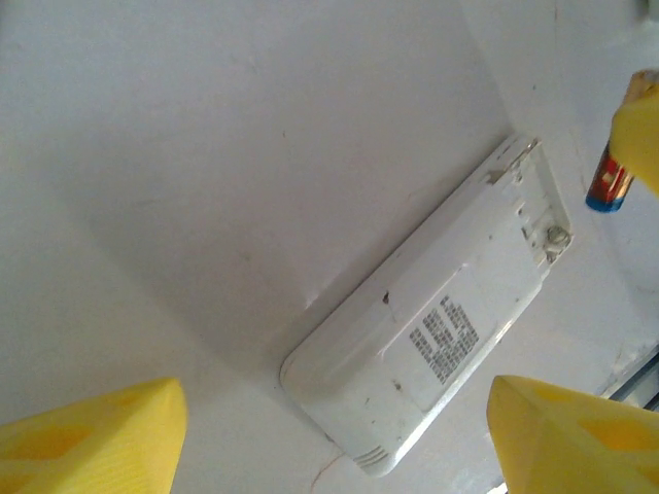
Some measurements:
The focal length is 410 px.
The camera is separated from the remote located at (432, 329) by 5 inches.
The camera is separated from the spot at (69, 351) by 4 inches.
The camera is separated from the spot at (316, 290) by 5 inches.
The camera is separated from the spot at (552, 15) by 6 inches.
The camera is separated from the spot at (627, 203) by 8 inches.
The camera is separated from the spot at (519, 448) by 3 inches.
